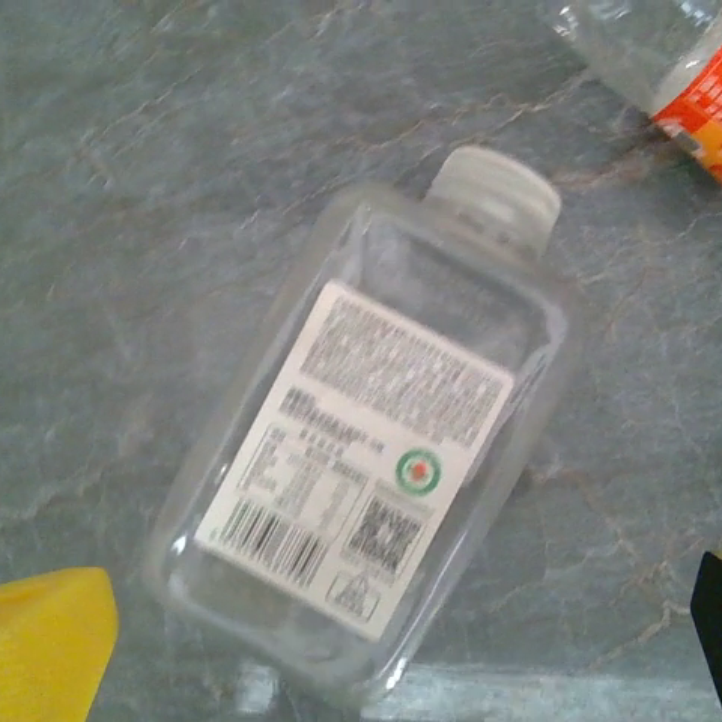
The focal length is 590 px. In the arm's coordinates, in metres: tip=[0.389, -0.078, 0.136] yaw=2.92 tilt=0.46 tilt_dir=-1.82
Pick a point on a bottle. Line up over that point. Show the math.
Bottle: pixel (352, 470)
Spot straight below the gripper: (401, 488)
Gap right in the image ~ -0.013 m
Gap up in the image ~ 0.005 m
Image right, in the arm's axes = (cos(yaw), sin(yaw)) = (cos(2.92), sin(2.92)) = (-0.976, 0.220)
Image up, in the arm's axes = (-sin(yaw), cos(yaw)) = (-0.220, -0.976)
Move = gap right * image right + gap up * image up = -0.013 * (-0.976, 0.220) + 0.005 * (-0.220, -0.976) = (0.012, -0.008) m
New position = tip + move = (0.389, -0.078) + (0.012, -0.008) = (0.401, -0.086) m
Length of the move = sqrt(0.012**2 + (-0.008)**2) = 0.014 m
Lined up before moving (within 0.02 m)? 0.014 < 0.02, so yes
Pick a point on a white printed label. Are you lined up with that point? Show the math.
White printed label: pixel (376, 420)
Spot straight below the gripper: (401, 488)
Gap right in the image ~ -0.006 m
Gap up in the image ~ 0.019 m
Image right, in the arm's axes = (cos(yaw), sin(yaw)) = (cos(2.92), sin(2.92)) = (-0.976, 0.220)
Image up, in the arm's axes = (-sin(yaw), cos(yaw)) = (-0.220, -0.976)
Move = gap right * image right + gap up * image up = -0.006 * (-0.976, 0.220) + 0.019 * (-0.220, -0.976) = (0.002, -0.020) m
New position = tip + move = (0.389, -0.078) + (0.002, -0.020) = (0.391, -0.098) m
Length of the move = sqrt(0.002**2 + (-0.020)**2) = 0.02010 m
Lined up (within 0.02 m)? 0.02010 >= 0.02, so no
